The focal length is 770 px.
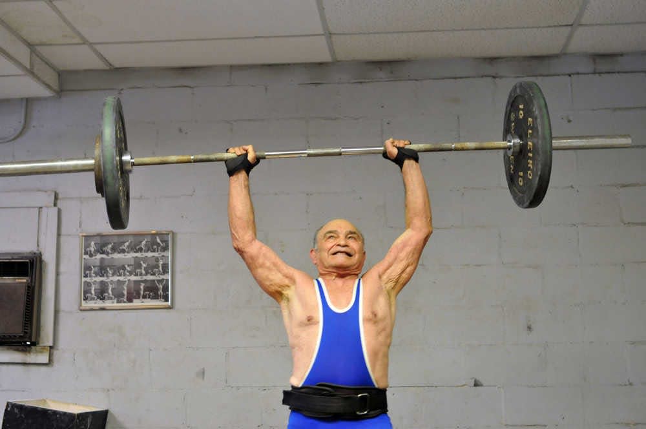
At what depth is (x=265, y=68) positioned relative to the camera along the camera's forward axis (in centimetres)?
395

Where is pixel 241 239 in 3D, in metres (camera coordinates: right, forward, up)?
(-0.27, 2.62, -0.08)

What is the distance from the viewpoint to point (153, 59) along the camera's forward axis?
387 cm

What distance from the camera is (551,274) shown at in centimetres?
369

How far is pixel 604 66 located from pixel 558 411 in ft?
5.57

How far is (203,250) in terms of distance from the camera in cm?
379

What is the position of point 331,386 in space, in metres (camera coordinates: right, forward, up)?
(0.03, 2.44, -0.54)

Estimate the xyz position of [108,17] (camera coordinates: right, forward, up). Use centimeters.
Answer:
(-94, 339, 86)

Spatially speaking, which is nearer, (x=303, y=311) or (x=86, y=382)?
(x=303, y=311)

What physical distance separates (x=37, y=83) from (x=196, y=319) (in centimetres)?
140

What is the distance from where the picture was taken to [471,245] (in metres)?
3.72

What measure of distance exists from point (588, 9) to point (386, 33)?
0.88 m

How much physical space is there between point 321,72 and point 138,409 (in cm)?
188

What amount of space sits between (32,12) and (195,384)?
1.83 metres

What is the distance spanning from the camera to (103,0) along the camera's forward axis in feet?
10.6

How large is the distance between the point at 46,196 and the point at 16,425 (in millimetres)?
1111

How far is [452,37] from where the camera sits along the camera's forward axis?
3.62m

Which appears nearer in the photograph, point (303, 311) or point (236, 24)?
point (303, 311)

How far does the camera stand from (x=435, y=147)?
266 centimetres

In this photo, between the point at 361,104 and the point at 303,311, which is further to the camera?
the point at 361,104

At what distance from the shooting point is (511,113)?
2.82 m
